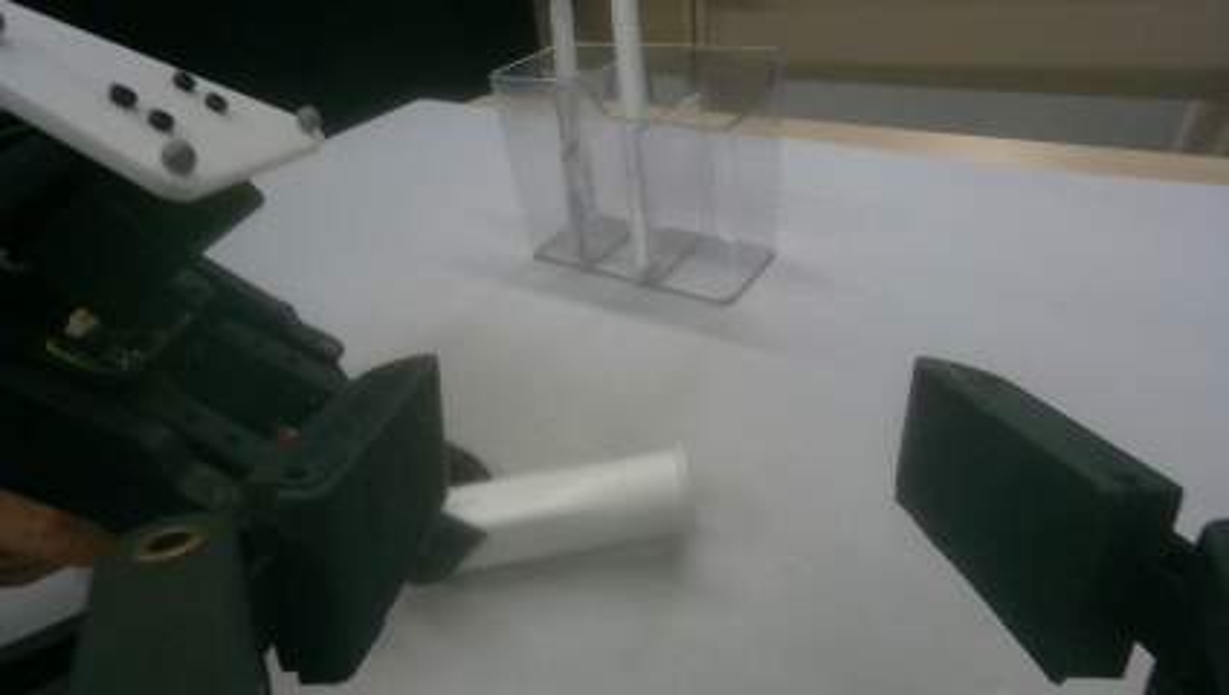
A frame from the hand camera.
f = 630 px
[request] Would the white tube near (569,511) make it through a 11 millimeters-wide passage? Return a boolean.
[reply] False
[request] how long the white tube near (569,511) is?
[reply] 63 millimeters.
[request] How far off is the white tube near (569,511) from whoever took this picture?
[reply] 184 millimeters.
